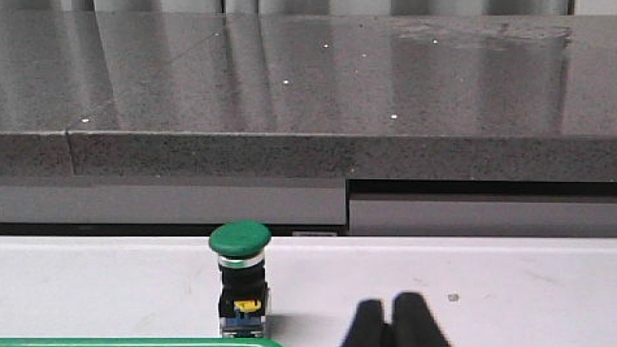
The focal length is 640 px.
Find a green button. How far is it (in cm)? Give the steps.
Location: (239, 239)
Edge pixels: (209, 239), (269, 239)
Apparent size = 269 - 209 = 60 px
Physical size ≈ 3.7 cm
Depth = focal length * physical size / apparent size = 640 * 3.7 / 60 = 39.5 cm
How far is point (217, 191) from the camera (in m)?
0.558
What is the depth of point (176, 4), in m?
1.102
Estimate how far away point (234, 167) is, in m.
0.529
